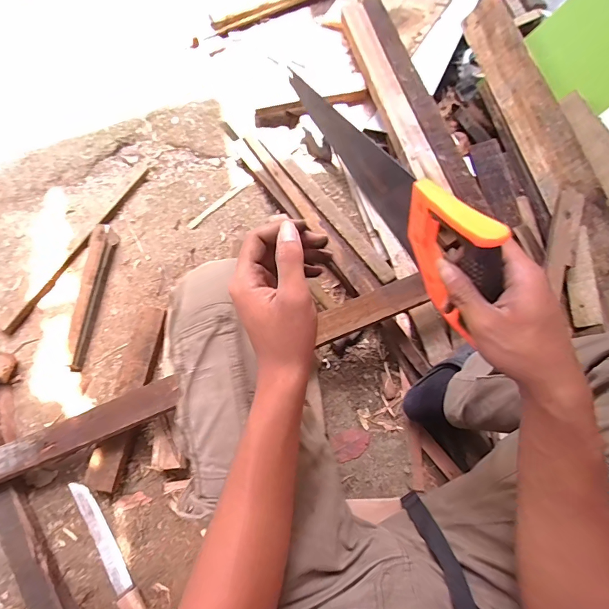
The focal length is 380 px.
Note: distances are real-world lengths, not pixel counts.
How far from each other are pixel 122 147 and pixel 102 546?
100.3 cm

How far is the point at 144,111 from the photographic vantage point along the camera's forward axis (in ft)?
3.850

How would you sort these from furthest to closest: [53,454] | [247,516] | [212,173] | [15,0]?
[15,0]
[212,173]
[53,454]
[247,516]

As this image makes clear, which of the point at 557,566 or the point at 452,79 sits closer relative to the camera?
the point at 557,566

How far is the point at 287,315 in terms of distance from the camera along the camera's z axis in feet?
0.940

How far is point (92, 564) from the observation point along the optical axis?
71.8 centimetres

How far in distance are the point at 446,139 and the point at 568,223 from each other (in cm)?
32.7

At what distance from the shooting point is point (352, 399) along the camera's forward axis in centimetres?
84.6

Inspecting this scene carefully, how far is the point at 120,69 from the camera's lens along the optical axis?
1211 mm

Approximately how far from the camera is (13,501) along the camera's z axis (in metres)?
0.717

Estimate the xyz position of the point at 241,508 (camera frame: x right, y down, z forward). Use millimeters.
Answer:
(-48, 158, 288)

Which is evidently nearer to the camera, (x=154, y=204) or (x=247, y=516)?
(x=247, y=516)

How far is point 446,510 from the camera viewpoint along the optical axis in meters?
0.440

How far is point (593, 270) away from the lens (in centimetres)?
77.3

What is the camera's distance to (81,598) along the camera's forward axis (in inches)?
27.47

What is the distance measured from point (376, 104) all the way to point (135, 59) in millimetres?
784

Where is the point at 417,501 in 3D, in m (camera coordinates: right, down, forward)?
(0.147, 0.258, 0.487)

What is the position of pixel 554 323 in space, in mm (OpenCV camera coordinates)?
(184, 15, 282)

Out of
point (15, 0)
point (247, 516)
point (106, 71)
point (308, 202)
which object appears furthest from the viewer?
point (15, 0)

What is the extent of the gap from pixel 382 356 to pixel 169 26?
1246mm

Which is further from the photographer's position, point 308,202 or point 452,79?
point 452,79

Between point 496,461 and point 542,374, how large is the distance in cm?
21.9

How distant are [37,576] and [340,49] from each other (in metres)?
1.444
